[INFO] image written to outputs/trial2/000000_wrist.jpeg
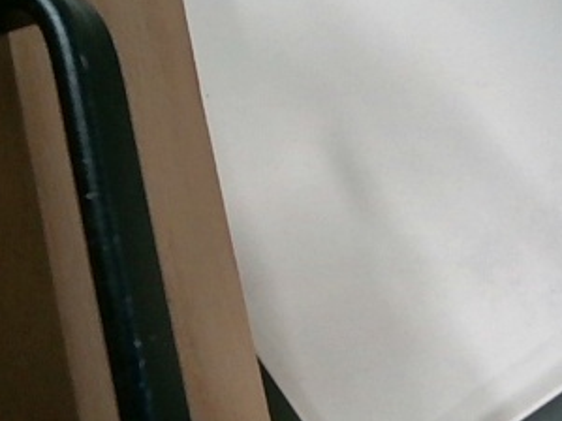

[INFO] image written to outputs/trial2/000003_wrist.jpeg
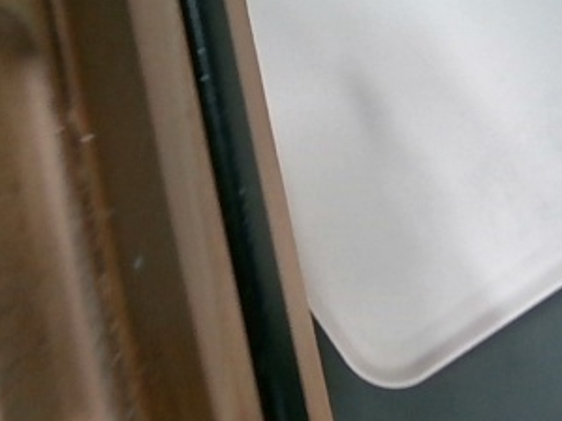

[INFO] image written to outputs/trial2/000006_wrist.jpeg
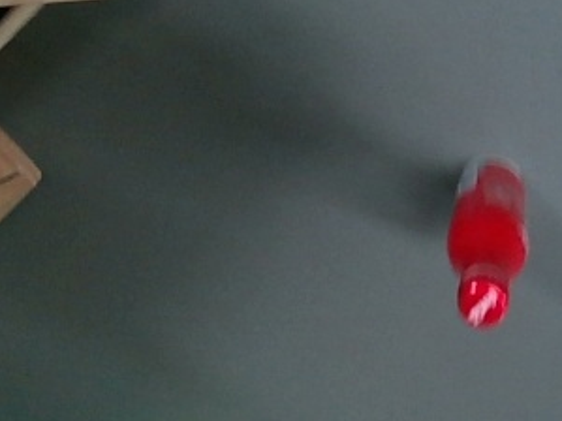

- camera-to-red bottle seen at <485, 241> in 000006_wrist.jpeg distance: 42.5 centimetres
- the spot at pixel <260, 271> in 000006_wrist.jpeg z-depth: 64.0 centimetres
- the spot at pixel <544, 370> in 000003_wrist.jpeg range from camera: 40.2 centimetres
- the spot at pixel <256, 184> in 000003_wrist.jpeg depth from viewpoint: 17.5 centimetres
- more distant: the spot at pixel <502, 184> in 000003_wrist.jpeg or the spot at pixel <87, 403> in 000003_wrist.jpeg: the spot at pixel <502, 184> in 000003_wrist.jpeg
